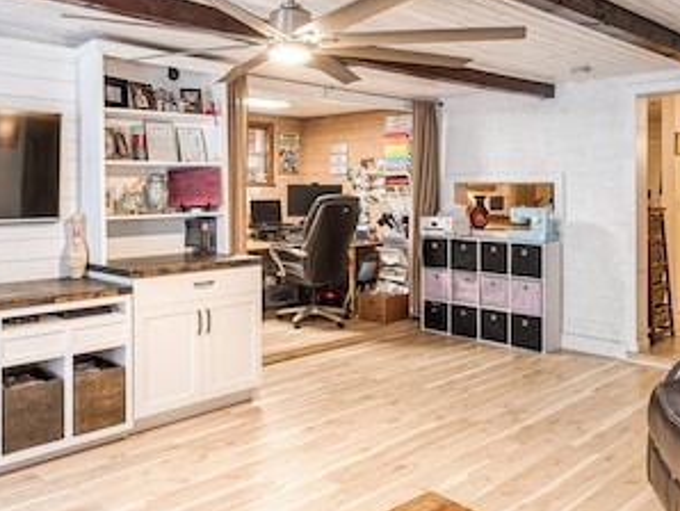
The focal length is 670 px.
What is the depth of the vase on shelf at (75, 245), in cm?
392.4
